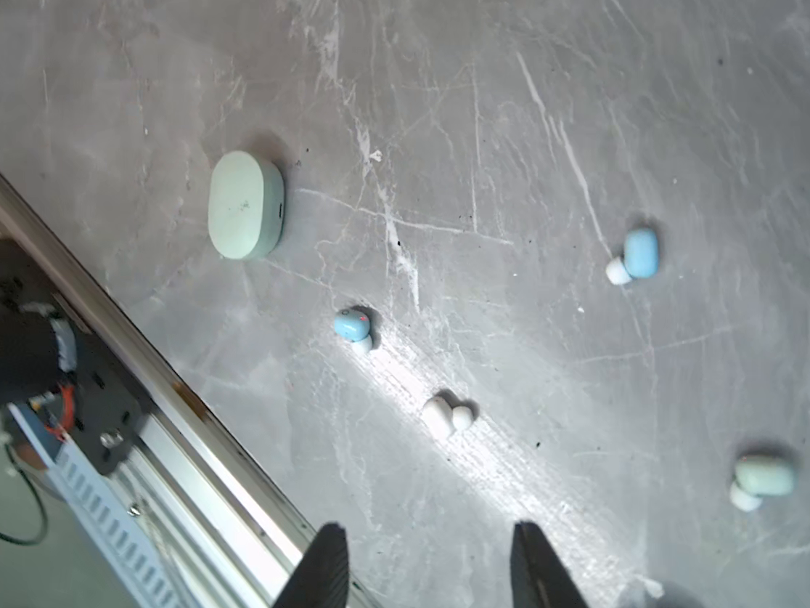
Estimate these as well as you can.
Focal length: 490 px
Getting the white earbud to the mint case @ (x=246, y=204) means moving it which way on screen, right or left? Answer: Left
To get the white earbud to the mint case @ (x=246, y=204), which way does it have to go in the frame: down or up? Answer: Up
